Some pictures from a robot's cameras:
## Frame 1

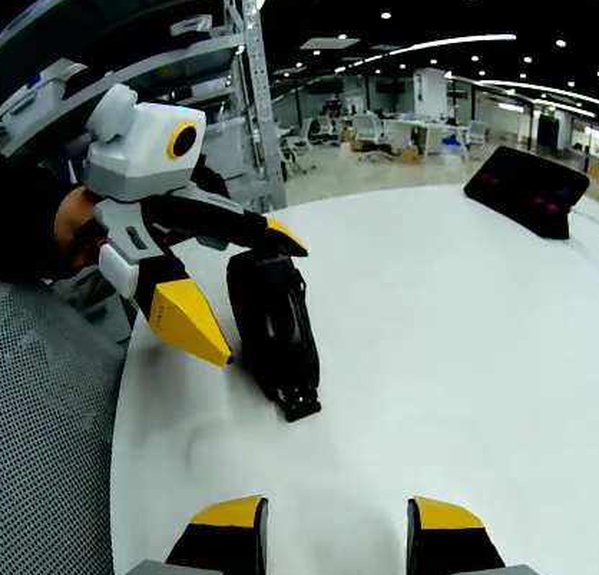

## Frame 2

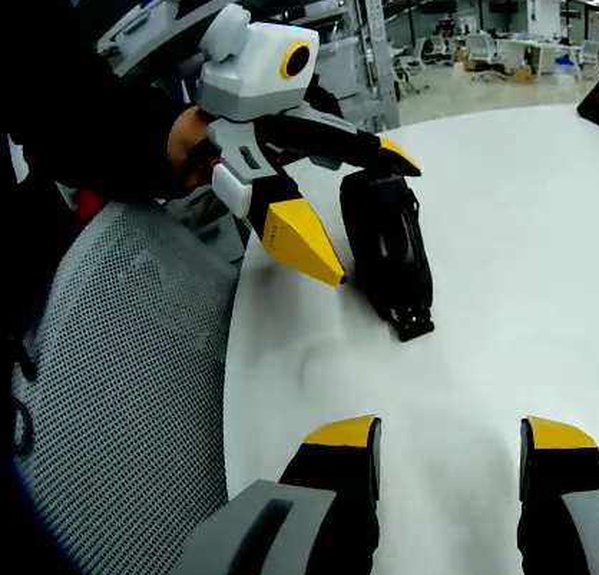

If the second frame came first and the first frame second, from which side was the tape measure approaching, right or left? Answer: right
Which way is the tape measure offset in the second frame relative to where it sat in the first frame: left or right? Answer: right
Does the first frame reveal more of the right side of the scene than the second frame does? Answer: yes
